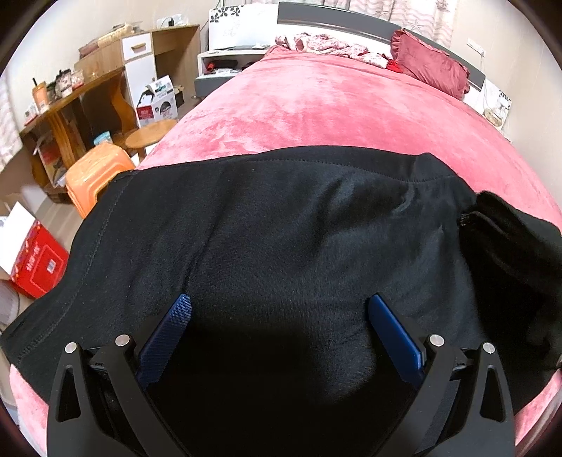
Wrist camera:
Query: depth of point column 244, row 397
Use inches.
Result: roughly 3.0 in
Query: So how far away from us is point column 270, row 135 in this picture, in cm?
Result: roughly 22.3 cm
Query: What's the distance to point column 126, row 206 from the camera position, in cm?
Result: roughly 12.7 cm
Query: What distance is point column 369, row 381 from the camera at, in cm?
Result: roughly 8.1 cm
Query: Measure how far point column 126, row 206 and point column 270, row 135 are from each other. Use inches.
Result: roughly 6.5 in
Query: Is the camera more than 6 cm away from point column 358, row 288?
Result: yes
